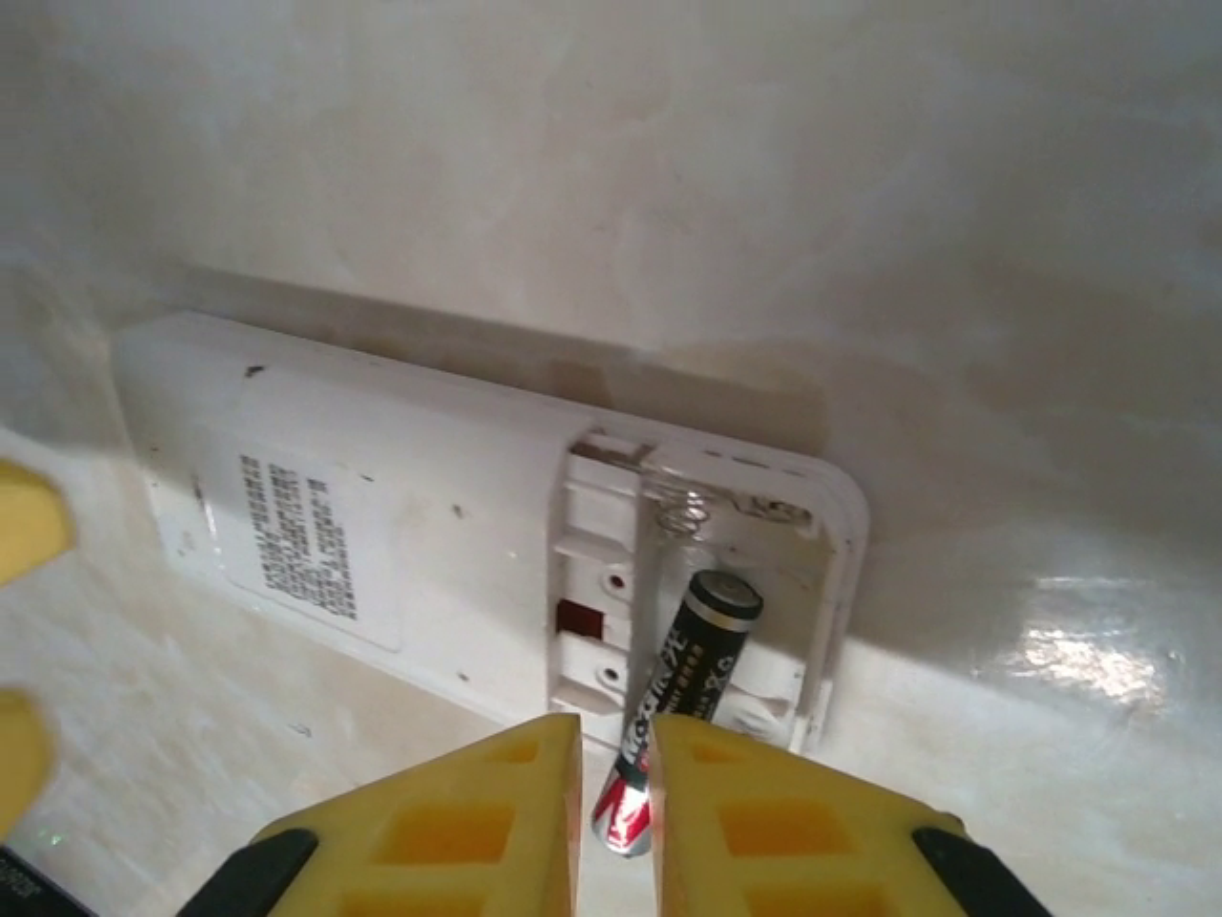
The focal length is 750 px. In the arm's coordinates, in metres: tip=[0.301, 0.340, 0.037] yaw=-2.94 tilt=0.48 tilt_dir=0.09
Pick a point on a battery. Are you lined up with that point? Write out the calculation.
Battery: pixel (688, 669)
Going straight down, the gripper lands at: (655, 694)
Offset right in the image ~ 0.004 m
Offset up in the image ~ 0.006 m
Image right, in the arm's axes = (cos(yaw), sin(yaw)) = (cos(-2.94), sin(-2.94)) = (-0.980, -0.200)
Image up, in the arm's axes = (-sin(yaw), cos(yaw)) = (0.200, -0.980)
Move = offset right * image right + offset up * image up = 0.004 * (-0.980, -0.200) + 0.006 * (0.200, -0.980) = (-0.003, -0.007) m
Goal = tip + move = (0.301, 0.340) + (-0.003, -0.007) = (0.298, 0.333) m
Length of the move = sqrt((-0.003)**2 + (-0.007)**2) = 0.008 m
Lined up (within 0.02 m)? 0.008 < 0.02, so yes
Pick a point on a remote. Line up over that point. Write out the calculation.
Remote: pixel (365, 518)
Going straight down, the gripper lands at: (655, 694)
Offset right in the image ~ -0.045 m
Offset up in the image ~ 0.018 m
Image right, in the arm's axes = (cos(yaw), sin(yaw)) = (cos(-2.94), sin(-2.94)) = (-0.980, -0.200)
Image up, in the arm's axes = (-sin(yaw), cos(yaw)) = (0.200, -0.980)
Move = offset right * image right + offset up * image up = -0.045 * (-0.980, -0.200) + 0.018 * (0.200, -0.980) = (0.048, -0.009) m
Goal = tip + move = (0.301, 0.340) + (0.048, -0.009) = (0.349, 0.331) m
Length of the move = sqrt(0.048**2 + (-0.009)**2) = 0.049 m
Lined up already (within 0.02 m)? 0.049 >= 0.02, so no
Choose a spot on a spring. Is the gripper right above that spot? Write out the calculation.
Spring: pixel (673, 505)
Going straight down, the gripper lands at: (655, 694)
Offset right in the image ~ 0.001 m
Offset up in the image ~ 0.028 m
Image right, in the arm's axes = (cos(yaw), sin(yaw)) = (cos(-2.94), sin(-2.94)) = (-0.980, -0.200)
Image up, in the arm's axes = (-sin(yaw), cos(yaw)) = (0.200, -0.980)
Move = offset right * image right + offset up * image up = 0.001 * (-0.980, -0.200) + 0.028 * (0.200, -0.980) = (0.005, -0.028) m
Goal = tip + move = (0.301, 0.340) + (0.005, -0.028) = (0.306, 0.312) m
Length of the move = sqrt(0.005**2 + (-0.028)**2) = 0.028 m
Lined up (within 0.02 m)? 0.028 >= 0.02, so no
